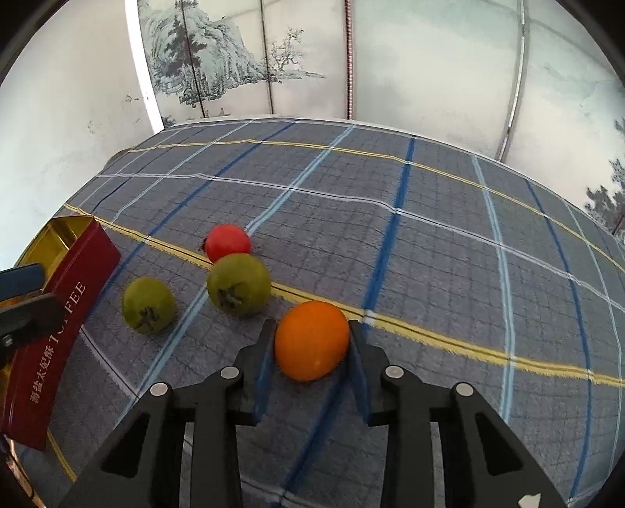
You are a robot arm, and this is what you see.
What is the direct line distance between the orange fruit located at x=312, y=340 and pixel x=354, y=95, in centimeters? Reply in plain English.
The estimated distance from pixel x=354, y=95 to the orange fruit located at x=312, y=340 is 75.2 cm.
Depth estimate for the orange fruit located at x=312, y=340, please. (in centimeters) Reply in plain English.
The distance between the lens and the orange fruit located at x=312, y=340 is 9.5 cm.
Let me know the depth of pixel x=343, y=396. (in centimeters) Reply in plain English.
The picture puts pixel x=343, y=396 at a depth of 10.5 cm.
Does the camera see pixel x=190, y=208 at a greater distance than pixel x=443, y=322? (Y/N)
Y
